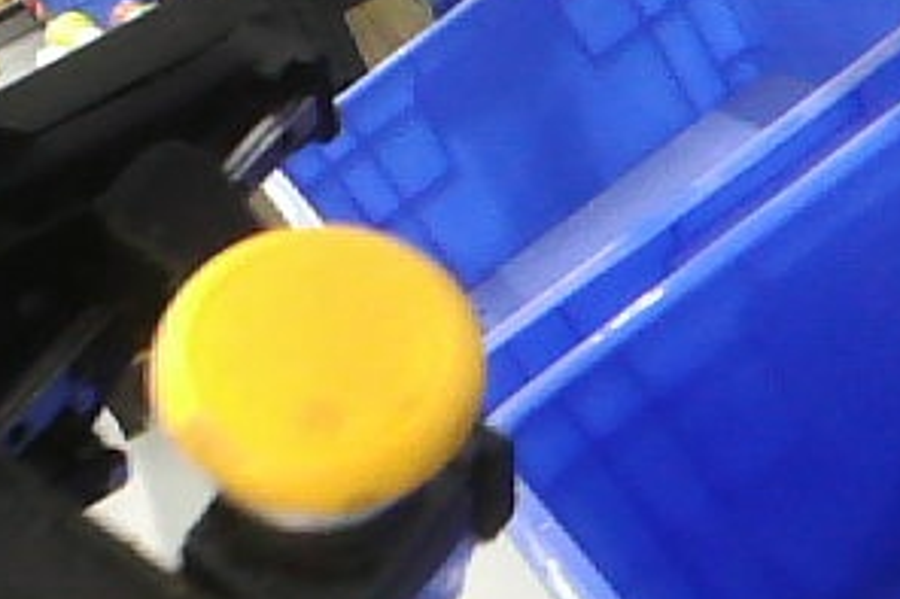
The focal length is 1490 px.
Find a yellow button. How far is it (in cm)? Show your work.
Location: (320, 354)
Endpoints: (213, 476), (430, 259)
Span in pixels = √((430 − 213)² + (476 − 259)²) = 307 px
True span ≈ 3.6 cm
Depth = focal length × true span / span in pixels = 1490 × 3.6 / 307 = 17.5 cm
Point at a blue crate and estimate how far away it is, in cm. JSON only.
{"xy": [746, 4], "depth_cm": 92.5}
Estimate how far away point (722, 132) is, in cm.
95.0
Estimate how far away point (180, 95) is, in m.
0.25
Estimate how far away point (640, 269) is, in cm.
57.9
